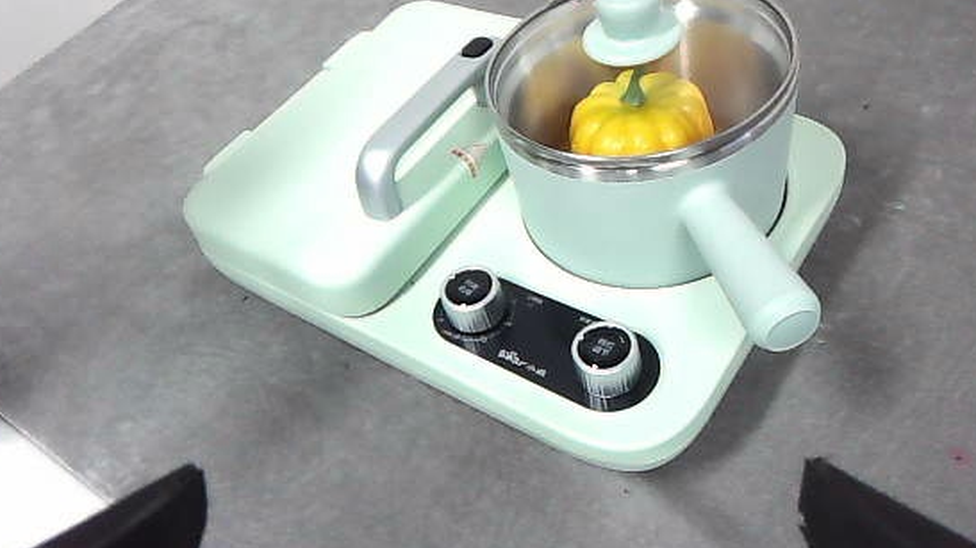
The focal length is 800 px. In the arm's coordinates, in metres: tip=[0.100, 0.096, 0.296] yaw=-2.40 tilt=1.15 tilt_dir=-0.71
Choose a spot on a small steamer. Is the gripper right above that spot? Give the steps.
Small steamer: at (630, 218)
Spot straight below the gripper: below the image
Offset right in the image ≈ 0.024 m
Offset up in the image ≈ 0.236 m
Image right, in the arm's axes = (cos(yaw), sin(yaw)) = (cos(-2.40), sin(-2.40)) = (-0.737, -0.675)
Image up, in the arm's axes = (-sin(yaw), cos(yaw)) = (0.675, -0.737)
Move = offset right * image right + offset up * image up = 0.024 * (-0.737, -0.675) + 0.236 * (0.675, -0.737) = (0.142, -0.190) m
New position = tip + move = (0.100, 0.096) + (0.142, -0.190) = (0.242, -0.094) m
Length of the move = sqrt(0.142^2 + (-0.190)^2) = 0.237 m
Lined up (within 0.02 m)? 0.237 >= 0.02, so no
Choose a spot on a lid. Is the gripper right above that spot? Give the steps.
Lid: at (648, 49)
Spot straight below the gripper: below the image
Offset right in the image ≈ 0.045 m
Offset up in the image ≈ 0.287 m
Image right, in the arm's axes = (cos(yaw), sin(yaw)) = (cos(-2.40), sin(-2.40)) = (-0.737, -0.675)
Image up, in the arm's axes = (-sin(yaw), cos(yaw)) = (0.675, -0.737)
Move = offset right * image right + offset up * image up = 0.045 * (-0.737, -0.675) + 0.287 * (0.675, -0.737) = (0.161, -0.242) m
New position = tip + move = (0.100, 0.096) + (0.161, -0.242) = (0.261, -0.146) m
Length of the move = sqrt(0.161^2 + (-0.242)^2) = 0.291 m
Lined up (within 0.02 m)? 0.291 >= 0.02, so no
